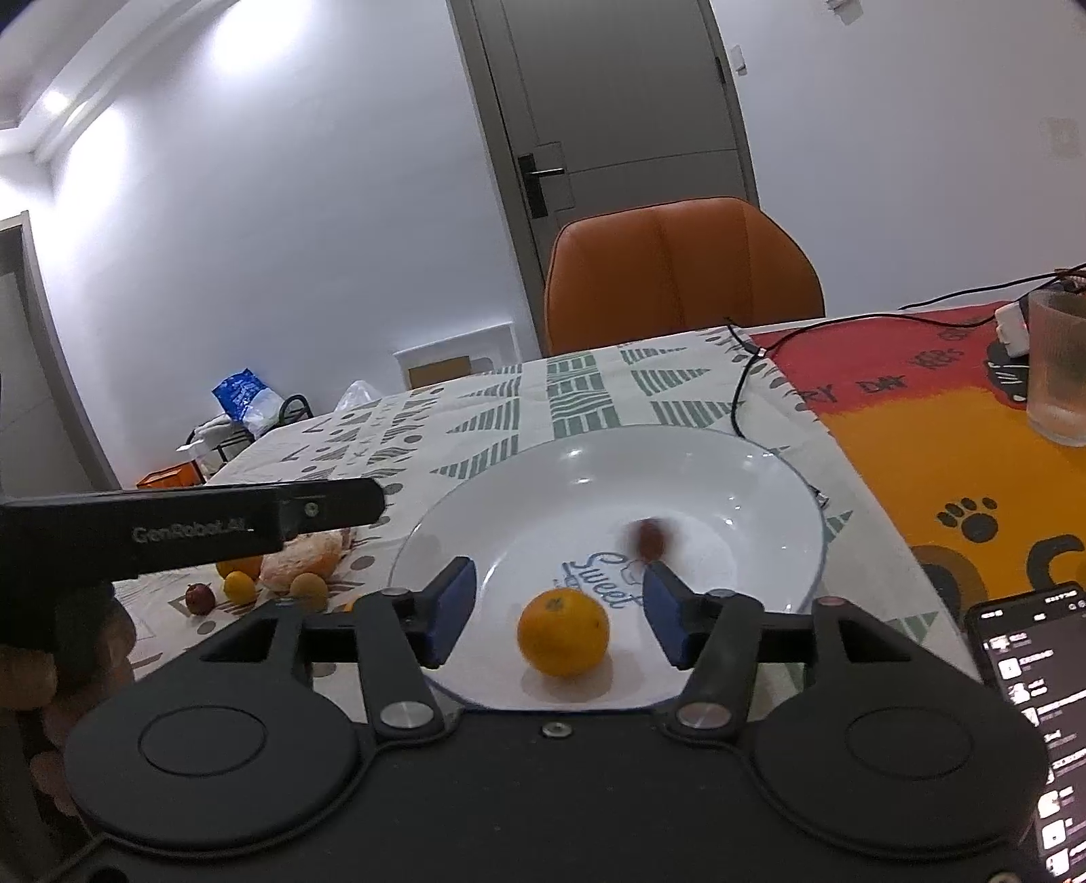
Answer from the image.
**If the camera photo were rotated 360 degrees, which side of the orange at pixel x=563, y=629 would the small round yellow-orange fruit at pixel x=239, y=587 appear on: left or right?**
Left.

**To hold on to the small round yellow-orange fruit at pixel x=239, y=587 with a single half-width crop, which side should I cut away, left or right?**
Right.

